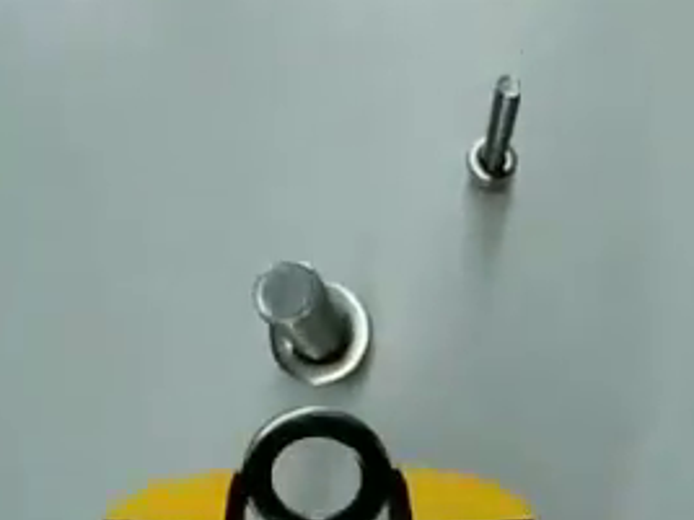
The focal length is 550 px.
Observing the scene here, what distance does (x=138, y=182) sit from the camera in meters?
0.246

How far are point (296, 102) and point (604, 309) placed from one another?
16.5 centimetres

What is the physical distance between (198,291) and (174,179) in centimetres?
5.7

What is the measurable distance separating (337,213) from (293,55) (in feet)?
0.300

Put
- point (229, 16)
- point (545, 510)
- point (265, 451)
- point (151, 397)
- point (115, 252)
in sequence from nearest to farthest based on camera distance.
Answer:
point (265, 451), point (545, 510), point (151, 397), point (115, 252), point (229, 16)

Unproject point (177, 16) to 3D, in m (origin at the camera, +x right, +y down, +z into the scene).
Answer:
(-0.096, -0.139, 0.282)

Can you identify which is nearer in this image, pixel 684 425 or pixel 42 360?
pixel 684 425

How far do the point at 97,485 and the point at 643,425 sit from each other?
22.1 cm

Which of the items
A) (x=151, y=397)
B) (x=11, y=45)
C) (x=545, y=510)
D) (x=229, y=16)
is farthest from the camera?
(x=11, y=45)

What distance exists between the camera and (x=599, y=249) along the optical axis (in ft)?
0.686

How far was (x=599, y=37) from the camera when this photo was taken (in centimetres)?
24.4

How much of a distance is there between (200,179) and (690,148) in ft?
0.757

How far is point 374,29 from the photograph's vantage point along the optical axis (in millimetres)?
260

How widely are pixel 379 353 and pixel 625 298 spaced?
0.102 meters

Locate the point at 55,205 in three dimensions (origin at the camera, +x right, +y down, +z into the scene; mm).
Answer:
(-147, -26, 248)

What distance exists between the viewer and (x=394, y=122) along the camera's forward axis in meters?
0.240

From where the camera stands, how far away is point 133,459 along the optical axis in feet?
0.664

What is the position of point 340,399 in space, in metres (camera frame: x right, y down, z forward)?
(-0.002, 0.053, 0.203)

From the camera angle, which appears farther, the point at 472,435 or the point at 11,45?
the point at 11,45

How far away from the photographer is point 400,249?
0.721ft

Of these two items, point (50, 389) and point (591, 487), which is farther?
point (50, 389)

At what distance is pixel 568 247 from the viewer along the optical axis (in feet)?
0.693

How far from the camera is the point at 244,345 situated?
0.214m
